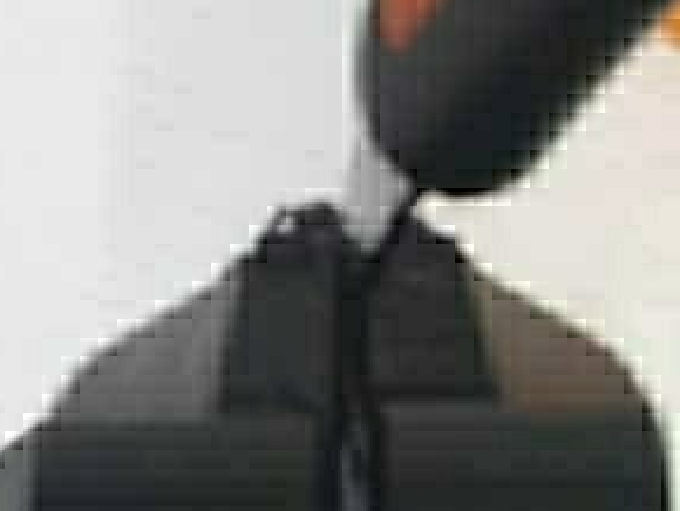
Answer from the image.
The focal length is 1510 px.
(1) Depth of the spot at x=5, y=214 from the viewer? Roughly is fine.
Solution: Roughly 46 cm.
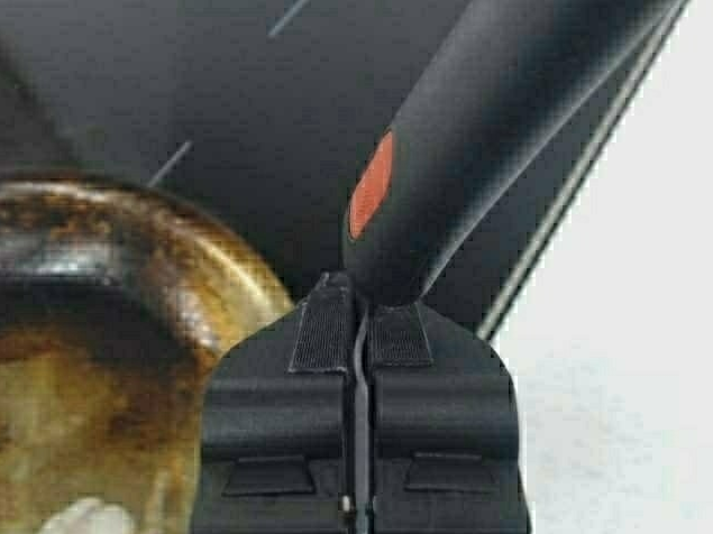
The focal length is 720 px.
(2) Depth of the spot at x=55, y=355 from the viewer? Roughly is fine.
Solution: Roughly 28 cm.
